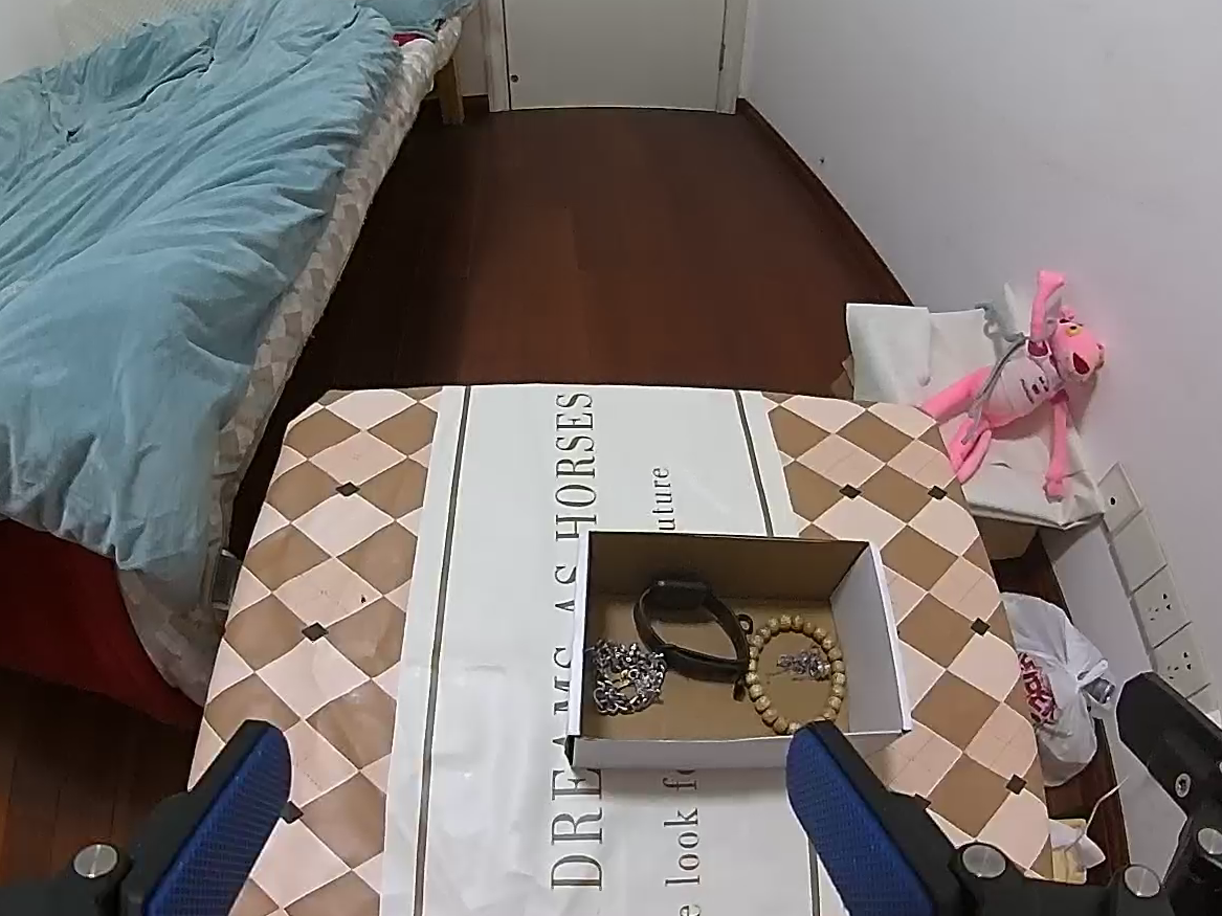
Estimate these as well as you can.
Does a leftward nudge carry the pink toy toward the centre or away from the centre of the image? toward the centre
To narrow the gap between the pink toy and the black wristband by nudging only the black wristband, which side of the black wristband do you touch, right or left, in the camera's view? left
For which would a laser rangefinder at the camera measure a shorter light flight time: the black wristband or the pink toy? the black wristband
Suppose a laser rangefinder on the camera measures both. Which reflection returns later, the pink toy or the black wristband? the pink toy
